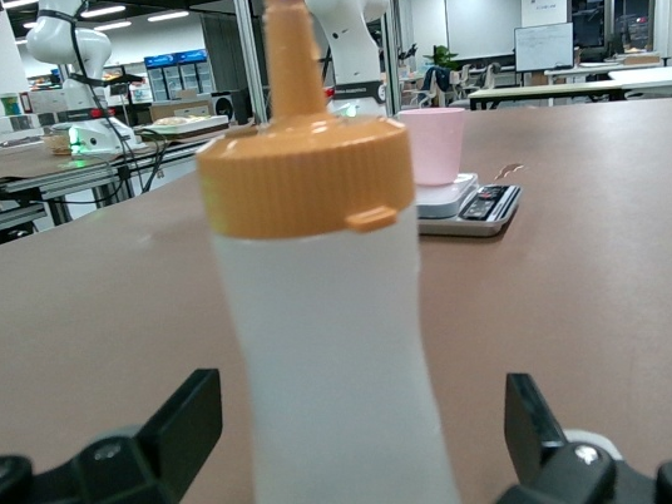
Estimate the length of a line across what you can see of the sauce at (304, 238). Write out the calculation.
True size ~ 4.6 cm
Edges: (216, 250), (415, 223)
Size in the image = sqrt((415 - 216)**2 + (250 - 223)**2) = 201 px
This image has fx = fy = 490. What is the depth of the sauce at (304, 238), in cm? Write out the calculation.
Distance = focal length * true size / size in the image = 490 * 4.6 / 201 = 11.2 cm
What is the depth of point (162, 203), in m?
0.761
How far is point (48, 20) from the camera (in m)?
1.425
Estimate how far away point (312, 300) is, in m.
0.104
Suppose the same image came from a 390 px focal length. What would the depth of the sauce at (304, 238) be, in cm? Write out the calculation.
Distance = focal length * true size / size in the image = 390 * 4.6 / 201 = 8.9 cm
